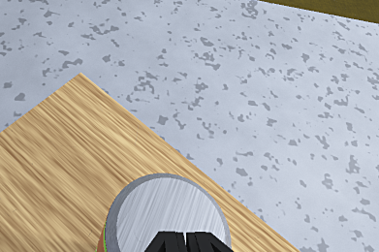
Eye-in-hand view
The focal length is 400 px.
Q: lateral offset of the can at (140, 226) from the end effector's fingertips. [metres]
Left: 0.014 m
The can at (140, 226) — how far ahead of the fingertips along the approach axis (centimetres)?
4.5 cm
